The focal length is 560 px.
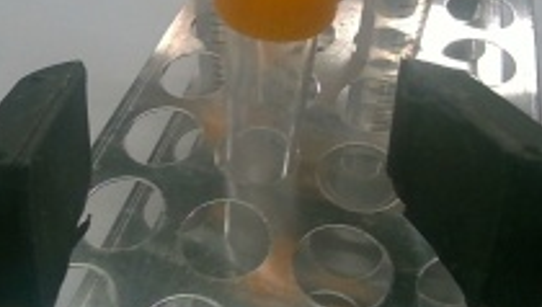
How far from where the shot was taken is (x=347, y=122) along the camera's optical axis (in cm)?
13.8

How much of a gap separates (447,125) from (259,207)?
1.92 inches

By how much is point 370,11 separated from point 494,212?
76mm

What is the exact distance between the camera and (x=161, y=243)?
0.377ft

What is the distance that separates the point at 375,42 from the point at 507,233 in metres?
0.08

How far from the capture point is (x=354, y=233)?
0.385 ft

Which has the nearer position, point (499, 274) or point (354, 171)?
point (499, 274)

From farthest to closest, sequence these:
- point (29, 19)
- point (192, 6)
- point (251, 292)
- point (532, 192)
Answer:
point (29, 19)
point (192, 6)
point (251, 292)
point (532, 192)

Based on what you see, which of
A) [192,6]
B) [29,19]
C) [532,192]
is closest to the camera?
[532,192]

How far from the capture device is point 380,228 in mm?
118

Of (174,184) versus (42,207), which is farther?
(174,184)

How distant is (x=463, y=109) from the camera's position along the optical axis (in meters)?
0.08

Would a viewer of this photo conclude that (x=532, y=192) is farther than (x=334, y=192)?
No

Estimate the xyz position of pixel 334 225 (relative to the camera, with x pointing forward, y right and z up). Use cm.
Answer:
(11.8, 1.2, -1.4)

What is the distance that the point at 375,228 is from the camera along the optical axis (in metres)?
0.12

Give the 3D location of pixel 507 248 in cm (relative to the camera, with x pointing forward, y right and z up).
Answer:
(7.7, 3.0, -1.2)

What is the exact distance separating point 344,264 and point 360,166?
2.5 cm

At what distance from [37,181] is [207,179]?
0.06 metres

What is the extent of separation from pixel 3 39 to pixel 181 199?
0.672ft

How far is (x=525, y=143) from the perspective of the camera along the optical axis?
0.07m

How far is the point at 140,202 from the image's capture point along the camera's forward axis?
12.1 centimetres

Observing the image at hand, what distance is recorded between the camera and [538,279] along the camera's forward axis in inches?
3.12

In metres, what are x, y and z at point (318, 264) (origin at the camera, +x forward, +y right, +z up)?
(0.113, 0.009, -0.021)
